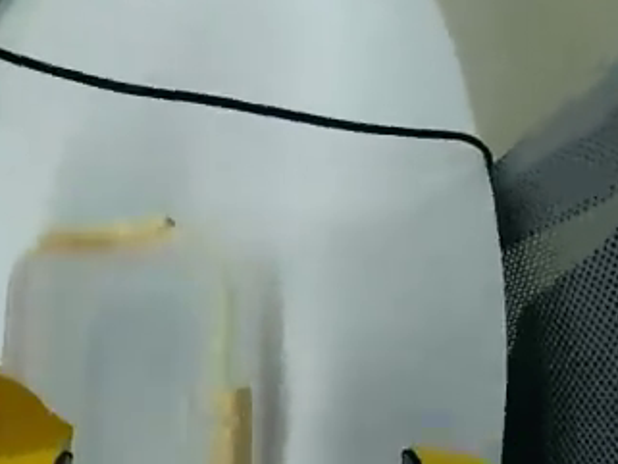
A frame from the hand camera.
Depth estimate for the white table located at (x=287, y=29), please. Reply in plain English. -> Its depth is about 28.2 cm.
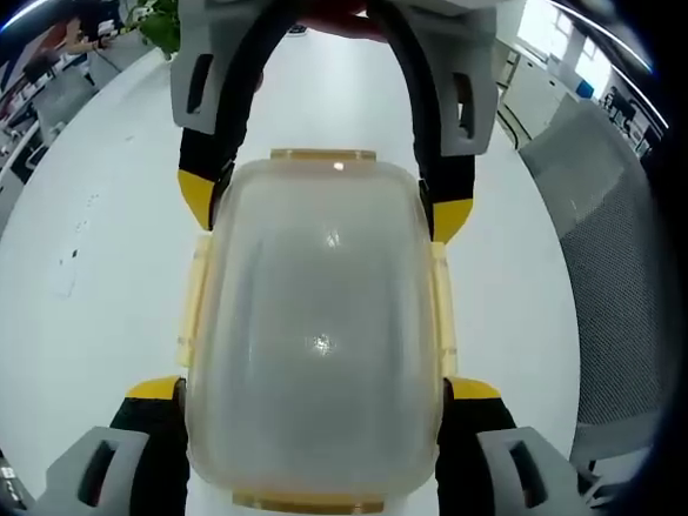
Depth estimate for the surface at (x=359, y=106), please. Reply in plain English. -> Its depth is about 28.5 cm.
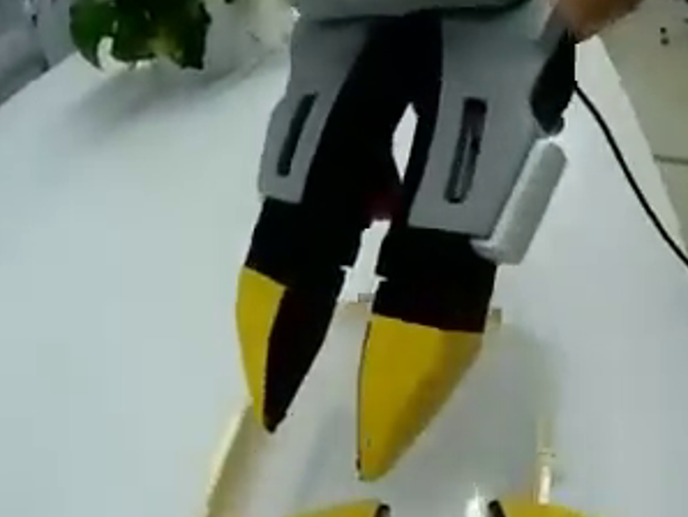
Depth estimate for the surface at (x=622, y=266), please. Reply in plain English. -> Its depth is about 29.4 cm.
